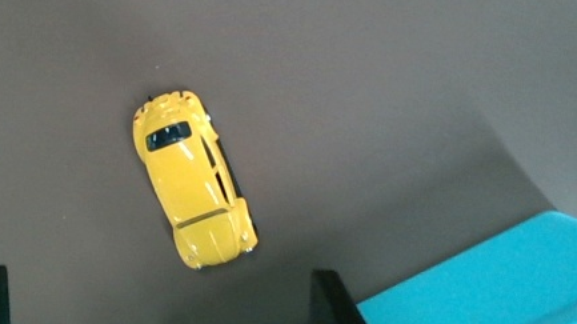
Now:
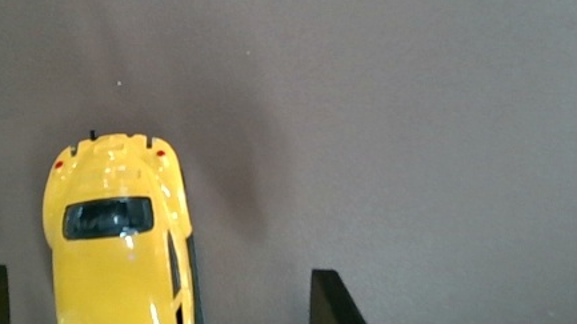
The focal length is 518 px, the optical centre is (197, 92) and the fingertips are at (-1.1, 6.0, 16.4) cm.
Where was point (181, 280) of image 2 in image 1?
[215, 160]
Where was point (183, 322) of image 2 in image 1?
[221, 180]
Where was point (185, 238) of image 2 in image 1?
[215, 140]
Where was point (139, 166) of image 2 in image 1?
[178, 107]
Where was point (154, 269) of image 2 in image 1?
[197, 156]
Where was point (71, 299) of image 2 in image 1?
[160, 180]
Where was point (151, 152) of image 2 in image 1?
[183, 99]
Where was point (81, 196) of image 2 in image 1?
[152, 129]
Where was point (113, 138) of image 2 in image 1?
[161, 97]
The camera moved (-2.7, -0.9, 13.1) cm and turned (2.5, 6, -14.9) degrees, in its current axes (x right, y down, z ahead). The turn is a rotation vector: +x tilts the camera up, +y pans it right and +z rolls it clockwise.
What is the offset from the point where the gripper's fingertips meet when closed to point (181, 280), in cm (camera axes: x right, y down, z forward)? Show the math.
In image 1: (215, 160)
Lens distortion: small
With the camera's turn undone = (215, 160) rotated by (-2.5, -6, 14.9) degrees = (140, 179)
Parallax in y = 179 - 280 = -101 px
Pixels from centre = 179 - 92 = 87 px
Depth = (focal length · move down - pixels from centre · move ahead) / parallax = (518 · (-0.9) - 87 · 13.1) / (-101) = (-466.2 - 1139.7) / (-101) = -1605.9 / (-101) = 15.9 cm
Right of the camera = (x - centre x) · depth / focal length = (181 - 197) · 15.9 / 518 = -0.5 cm
Down from the camera = (y - centre y) · depth / focal length = (280 - 92) · 15.9 / 518 = 5.8 cm
From the fingertips = (right, down, depth) - fingertips = (-0.5, 5.8, 15.9) - (-1.1, 6.0, 16.4) = (0.6, -0.2, -0.5) cm
Is that point where the fingertips would close? yes
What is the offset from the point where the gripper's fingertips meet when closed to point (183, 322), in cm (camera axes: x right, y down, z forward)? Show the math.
In image 1: (221, 180)
Lens distortion: small
With the camera's turn undone = (221, 180) rotated by (-2.5, -6, 14.9) degrees = (141, 200)
Parallax in y = 200 - 322 = -122 px
Pixels from centre = 200 - 92 = 108 px
Depth = (focal length · move down - pixels from centre · move ahead) / parallax = (518 · (-0.9) - 108 · 13.1) / (-122) = (-466.2 - 1414.8) / (-122) = -1881 / (-122) = 15.4 cm
Right of the camera = (x - centre x) · depth / focal length = (183 - 197) · 15.4 / 518 = -0.4 cm
Down from the camera = (y - centre y) · depth / focal length = (322 - 92) · 15.4 / 518 = 6.8 cm
From the fingertips = (right, down, depth) - fingertips = (-0.4, 6.8, 15.4) - (-1.1, 6.0, 16.4) = (0.7, 0.8, -1.0) cm
Is that point where the fingertips would close? yes
